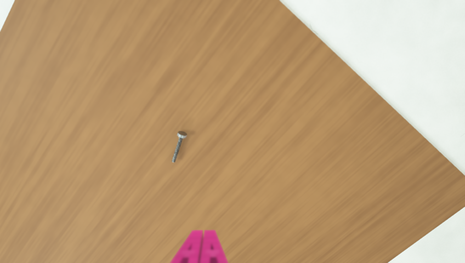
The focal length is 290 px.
finger-to-bolt gap (millimeters):
118
